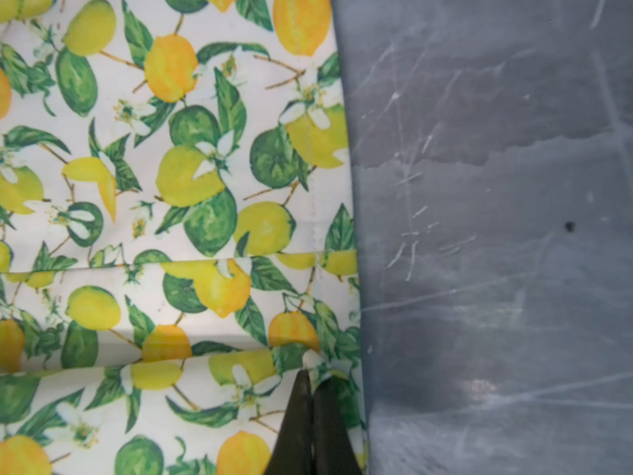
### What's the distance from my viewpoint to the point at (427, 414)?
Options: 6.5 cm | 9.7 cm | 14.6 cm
9.7 cm

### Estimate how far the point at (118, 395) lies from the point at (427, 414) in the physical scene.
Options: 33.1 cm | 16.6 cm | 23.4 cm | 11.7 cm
11.7 cm

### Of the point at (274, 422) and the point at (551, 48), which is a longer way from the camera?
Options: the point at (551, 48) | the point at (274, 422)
the point at (274, 422)

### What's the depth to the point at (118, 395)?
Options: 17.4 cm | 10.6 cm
10.6 cm

